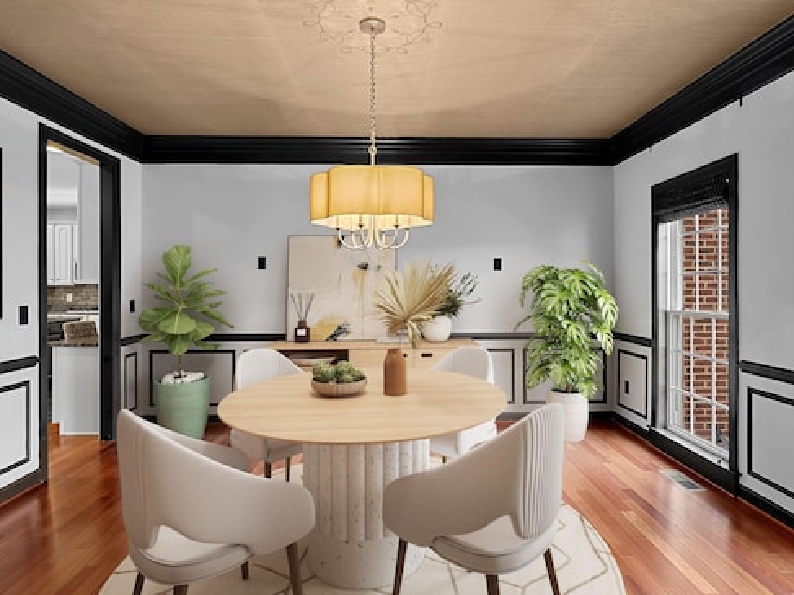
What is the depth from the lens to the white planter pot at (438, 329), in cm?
470.7
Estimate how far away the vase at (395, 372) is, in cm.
241.8
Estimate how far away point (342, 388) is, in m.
2.334
